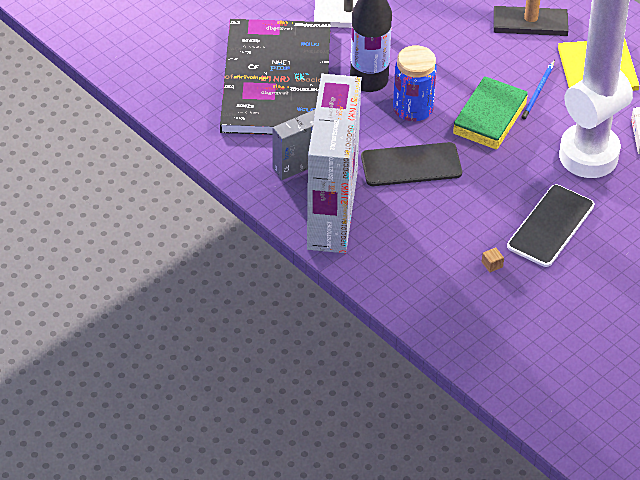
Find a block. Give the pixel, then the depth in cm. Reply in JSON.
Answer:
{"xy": [492, 260], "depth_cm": 289.0}

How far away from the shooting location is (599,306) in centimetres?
286.7

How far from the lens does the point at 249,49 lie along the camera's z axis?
124.83 inches

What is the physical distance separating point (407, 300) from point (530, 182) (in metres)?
0.296

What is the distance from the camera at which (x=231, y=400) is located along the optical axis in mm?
3645

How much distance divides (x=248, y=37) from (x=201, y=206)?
80.9 cm

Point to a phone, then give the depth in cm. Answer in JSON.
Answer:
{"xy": [411, 164], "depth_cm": 302.9}

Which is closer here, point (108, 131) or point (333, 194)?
point (333, 194)

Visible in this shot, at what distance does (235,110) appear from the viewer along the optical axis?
3.083 meters

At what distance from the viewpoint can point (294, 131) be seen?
2958 mm

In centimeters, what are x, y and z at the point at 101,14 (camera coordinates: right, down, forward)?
(-34.9, -36.0, 324.5)

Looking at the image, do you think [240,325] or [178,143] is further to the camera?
[240,325]

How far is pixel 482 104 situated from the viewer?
308.9 centimetres

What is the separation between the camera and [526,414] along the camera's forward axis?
8.997 feet

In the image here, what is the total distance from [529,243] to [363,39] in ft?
1.337

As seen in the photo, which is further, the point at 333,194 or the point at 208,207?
the point at 208,207

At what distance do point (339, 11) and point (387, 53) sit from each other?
176 millimetres

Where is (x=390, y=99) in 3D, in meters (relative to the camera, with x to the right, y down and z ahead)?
(0.108, -0.216, 3.129)

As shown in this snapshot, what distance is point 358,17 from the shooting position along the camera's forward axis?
3.037m
